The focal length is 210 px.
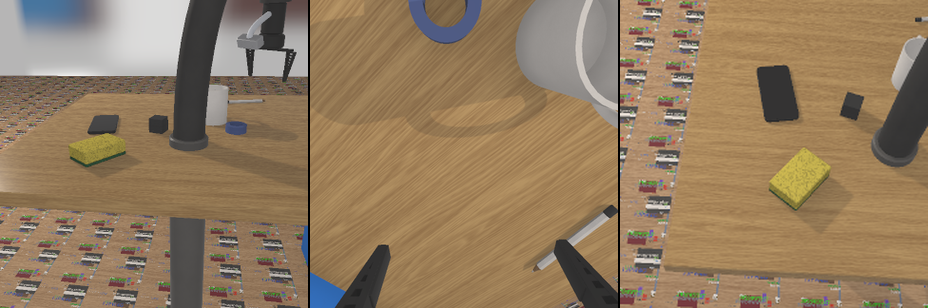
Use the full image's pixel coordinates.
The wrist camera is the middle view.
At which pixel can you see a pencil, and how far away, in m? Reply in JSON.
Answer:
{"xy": [579, 234], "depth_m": 0.271}

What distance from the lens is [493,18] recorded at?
17.3 cm

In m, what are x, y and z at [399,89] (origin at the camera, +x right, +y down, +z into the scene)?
(-0.058, -0.058, 0.190)

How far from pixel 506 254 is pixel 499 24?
0.880ft

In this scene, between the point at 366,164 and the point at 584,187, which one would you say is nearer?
the point at 366,164

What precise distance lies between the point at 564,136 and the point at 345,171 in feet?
0.757

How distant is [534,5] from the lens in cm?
15.8

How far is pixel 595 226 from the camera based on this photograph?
0.263m

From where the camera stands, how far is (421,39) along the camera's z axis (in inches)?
6.89

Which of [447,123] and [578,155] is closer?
[447,123]

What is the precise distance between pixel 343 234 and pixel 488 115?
8.78 inches

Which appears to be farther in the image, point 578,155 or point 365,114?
point 578,155

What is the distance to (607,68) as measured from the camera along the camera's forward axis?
172mm

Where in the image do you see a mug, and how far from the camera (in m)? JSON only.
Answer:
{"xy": [612, 47], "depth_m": 0.175}

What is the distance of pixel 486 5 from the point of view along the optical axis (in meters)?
0.169

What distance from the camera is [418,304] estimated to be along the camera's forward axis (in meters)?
0.319

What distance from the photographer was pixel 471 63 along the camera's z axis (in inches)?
7.30

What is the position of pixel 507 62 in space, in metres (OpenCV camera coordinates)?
(0.038, -0.080, 0.188)

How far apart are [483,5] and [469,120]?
9.3 cm
